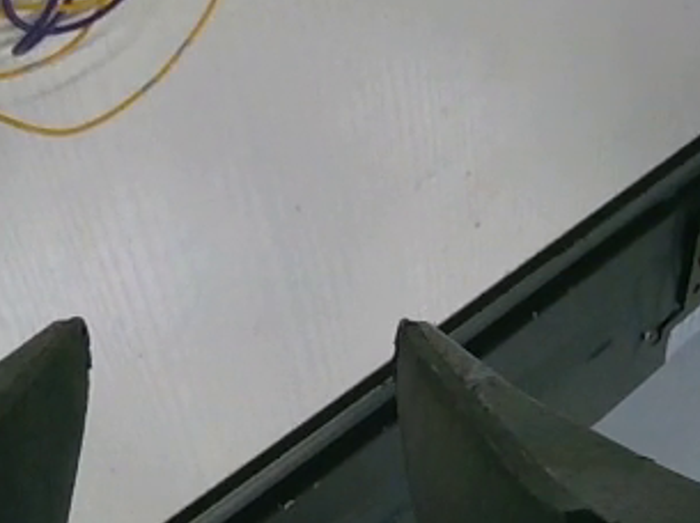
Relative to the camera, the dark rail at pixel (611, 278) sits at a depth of 469 millimeters.
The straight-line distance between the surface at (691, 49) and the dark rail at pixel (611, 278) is 117 millimeters.
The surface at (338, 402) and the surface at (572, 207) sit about 141 millimeters from each other.
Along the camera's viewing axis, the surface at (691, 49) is 421 millimeters out.
